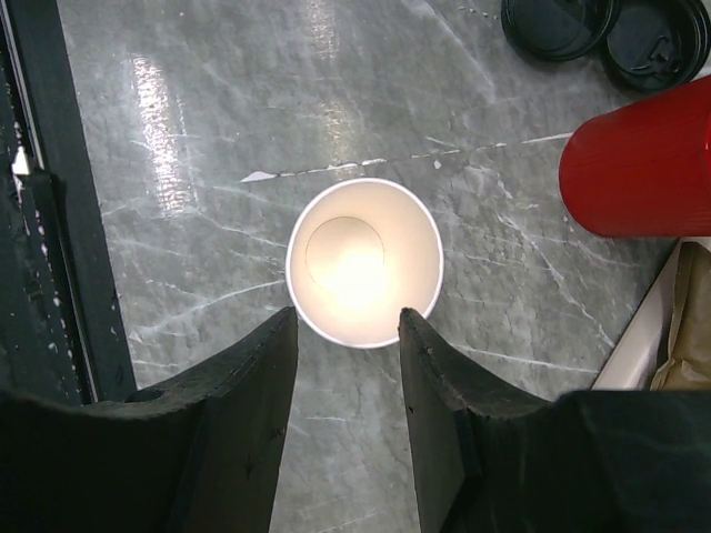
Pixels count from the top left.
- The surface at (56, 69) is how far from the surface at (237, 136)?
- 0.131 metres.
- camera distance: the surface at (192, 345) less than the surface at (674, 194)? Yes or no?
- No.
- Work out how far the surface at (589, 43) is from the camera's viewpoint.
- 0.345 metres.
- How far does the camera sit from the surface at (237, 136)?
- 0.324 metres.
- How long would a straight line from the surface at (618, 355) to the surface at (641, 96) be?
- 0.224 metres.
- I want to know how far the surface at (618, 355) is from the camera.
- 0.373 metres.
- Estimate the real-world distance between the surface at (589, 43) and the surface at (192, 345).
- 0.390 metres.
